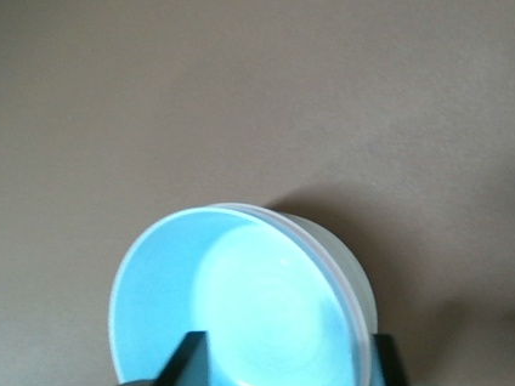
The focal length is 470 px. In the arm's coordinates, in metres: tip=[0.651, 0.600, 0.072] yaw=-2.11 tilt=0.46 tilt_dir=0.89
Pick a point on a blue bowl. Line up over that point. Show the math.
Blue bowl: pixel (236, 330)
Spot straight below the gripper: (345, 315)
Offset right in the picture ≈ -0.058 m
Offset up in the picture ≈ -0.015 m
Picture right, in the arm's axes = (cos(yaw), sin(yaw)) = (cos(-2.11), sin(-2.11)) = (-0.513, -0.858)
Picture up, in the arm's axes = (-sin(yaw), cos(yaw)) = (0.858, -0.513)
Move = offset right × picture right + offset up × picture up = -0.058 × (-0.513, -0.858) + (-0.015) × (0.858, -0.513) = (0.017, 0.057) m
Goal = tip + move = (0.651, 0.600) + (0.017, 0.057) = (0.668, 0.657) m
Length of the move = √(0.017² + 0.057²) = 0.059 m
Already lined up (within 0.02 m)? 0.059 ≥ 0.02, so no
